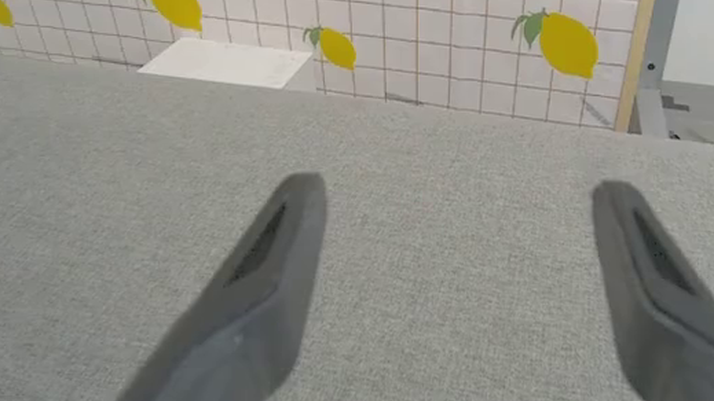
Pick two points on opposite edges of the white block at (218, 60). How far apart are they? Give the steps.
Physical span ≈ 23.1 cm
Edge pixels: (162, 54), (315, 72)
Span in the image = √((315 - 162)² + (72 - 54)²) = 154 px
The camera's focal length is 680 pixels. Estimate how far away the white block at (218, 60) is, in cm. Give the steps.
Distance from the camera = focal length × physical span / span in the image = 680 × 23.1 / 154 = 102.0 cm
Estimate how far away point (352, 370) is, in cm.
26.5
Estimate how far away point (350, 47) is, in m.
0.993
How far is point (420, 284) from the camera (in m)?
0.305
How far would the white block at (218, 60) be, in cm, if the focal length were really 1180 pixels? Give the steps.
Distance from the camera = focal length × physical span / span in the image = 1180 × 23.1 / 154 = 177.0 cm
